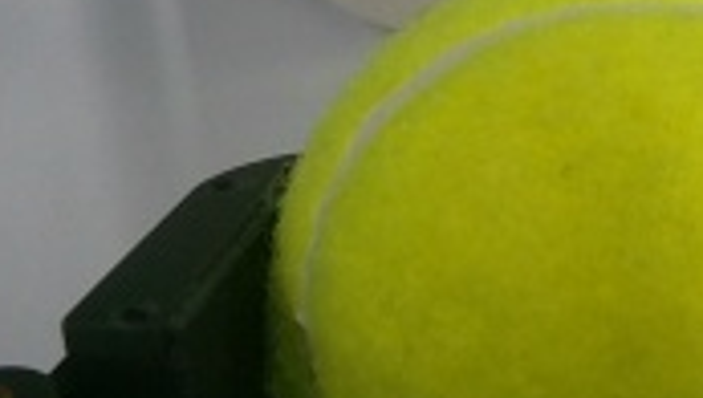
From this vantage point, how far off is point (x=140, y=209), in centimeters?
Point (x=140, y=209) has a depth from the camera of 22.2 centimeters.
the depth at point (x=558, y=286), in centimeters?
The camera's distance to point (x=558, y=286) comes out to 7.0 centimeters.
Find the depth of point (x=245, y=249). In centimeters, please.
From the lens, point (x=245, y=249) is about 8.7 centimeters away.
